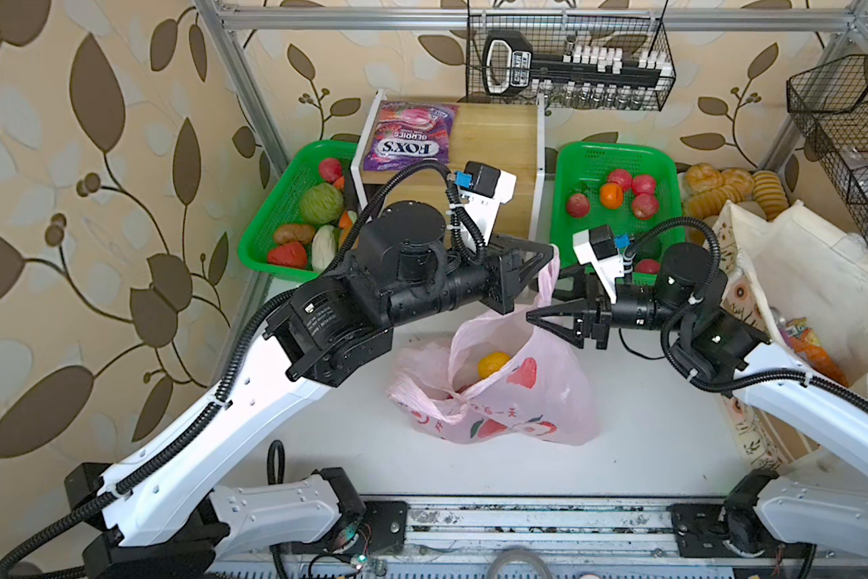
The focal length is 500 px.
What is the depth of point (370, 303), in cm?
43.6
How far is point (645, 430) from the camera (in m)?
0.850
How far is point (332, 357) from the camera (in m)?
0.402
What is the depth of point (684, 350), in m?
0.571
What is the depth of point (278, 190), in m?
1.079
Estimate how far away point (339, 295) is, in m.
0.433
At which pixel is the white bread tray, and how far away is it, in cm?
(707, 187), 115.0 cm
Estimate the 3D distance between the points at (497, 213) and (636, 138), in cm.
78.2
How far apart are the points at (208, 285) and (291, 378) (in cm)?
66.9
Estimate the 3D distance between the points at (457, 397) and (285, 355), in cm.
27.7
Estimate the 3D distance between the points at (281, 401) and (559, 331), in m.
0.337
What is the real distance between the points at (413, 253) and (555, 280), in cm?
25.8
